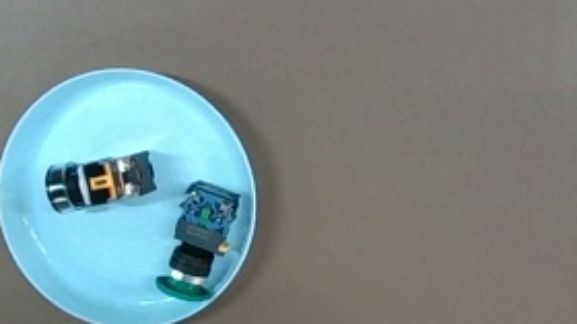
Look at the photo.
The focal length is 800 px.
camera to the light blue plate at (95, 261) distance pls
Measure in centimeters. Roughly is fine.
58
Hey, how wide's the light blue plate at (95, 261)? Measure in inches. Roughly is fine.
7
